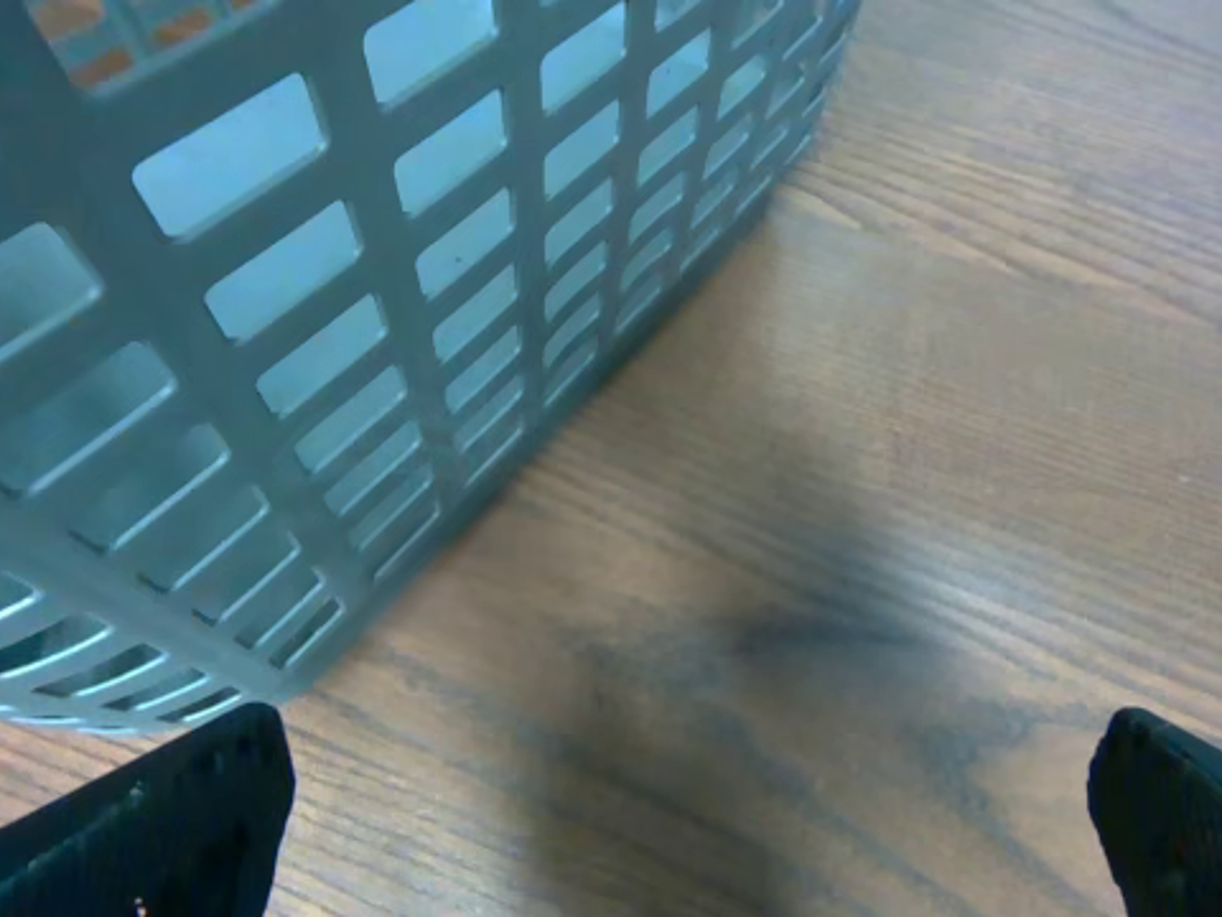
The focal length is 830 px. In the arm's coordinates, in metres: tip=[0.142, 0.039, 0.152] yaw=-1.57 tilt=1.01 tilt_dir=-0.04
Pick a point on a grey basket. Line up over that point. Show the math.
Grey basket: at (253, 212)
Going straight down, the gripper lands at: (640, 876)
Error right in the picture: about -0.061 m
Error up in the picture: about 0.068 m
Picture right, in the arm's axes = (cos(yaw), sin(yaw)) = (cos(-1.57), sin(-1.57)) = (0.001, -1.000)
Picture up, in the arm's axes = (-sin(yaw), cos(yaw)) = (1.000, 0.001)
Move = error right * picture right + error up * picture up = -0.061 * (0.001, -1.000) + 0.068 * (1.000, 0.001) = (0.068, 0.061) m
Goal = tip + move = (0.142, 0.039) + (0.068, 0.061) = (0.210, 0.100) m
Length of the move = sqrt(0.068^2 + 0.061^2) = 0.091 m
Lined up before moving (within 0.02 m)? 0.091 >= 0.02, so no
